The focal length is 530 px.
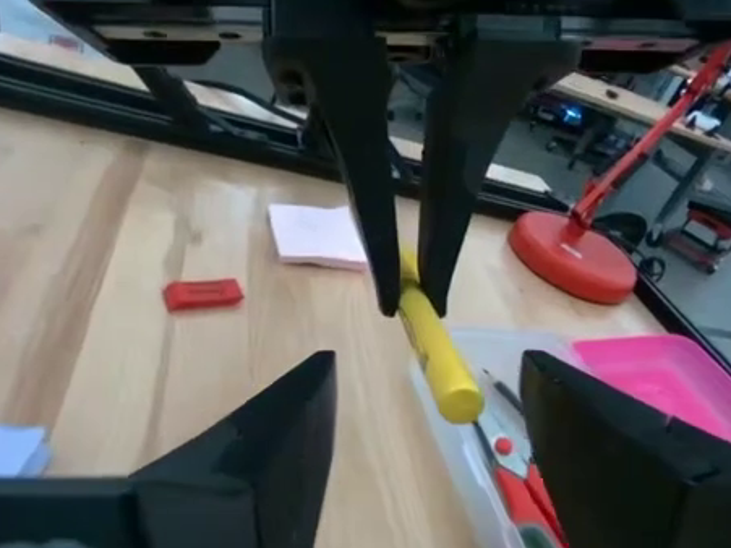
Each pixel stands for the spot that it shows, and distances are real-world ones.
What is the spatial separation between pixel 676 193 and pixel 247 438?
3.634m

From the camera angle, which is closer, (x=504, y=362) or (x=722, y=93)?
(x=504, y=362)

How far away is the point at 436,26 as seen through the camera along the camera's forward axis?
5.67 inches

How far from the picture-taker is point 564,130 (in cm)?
426.3

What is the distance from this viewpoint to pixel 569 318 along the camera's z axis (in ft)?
1.635

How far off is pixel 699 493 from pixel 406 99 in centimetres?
370.7

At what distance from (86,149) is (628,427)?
0.488 meters

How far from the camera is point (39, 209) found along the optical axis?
37.2cm

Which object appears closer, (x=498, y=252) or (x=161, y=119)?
(x=161, y=119)

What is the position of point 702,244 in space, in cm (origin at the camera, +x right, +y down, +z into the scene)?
(213.6, -19.0, 325.1)

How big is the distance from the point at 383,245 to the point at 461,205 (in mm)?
24

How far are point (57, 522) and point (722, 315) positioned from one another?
11.092 ft

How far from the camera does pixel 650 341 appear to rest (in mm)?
442

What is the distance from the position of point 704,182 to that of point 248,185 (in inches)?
140.65

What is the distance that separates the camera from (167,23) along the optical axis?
0.138 m

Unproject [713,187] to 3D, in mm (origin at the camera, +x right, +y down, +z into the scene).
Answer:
(2348, -584, 3456)

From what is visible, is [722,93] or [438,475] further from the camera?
[722,93]

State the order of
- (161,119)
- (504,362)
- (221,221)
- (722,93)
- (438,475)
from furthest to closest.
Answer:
(722,93) → (161,119) → (221,221) → (504,362) → (438,475)

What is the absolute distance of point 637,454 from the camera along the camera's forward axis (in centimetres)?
6.5

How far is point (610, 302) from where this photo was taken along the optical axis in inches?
21.40

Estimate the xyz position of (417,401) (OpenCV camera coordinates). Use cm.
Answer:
(3.4, 8.4, 34.4)

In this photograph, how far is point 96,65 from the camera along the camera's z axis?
0.563 m

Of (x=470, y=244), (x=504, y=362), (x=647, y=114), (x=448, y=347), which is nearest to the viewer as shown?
(x=448, y=347)
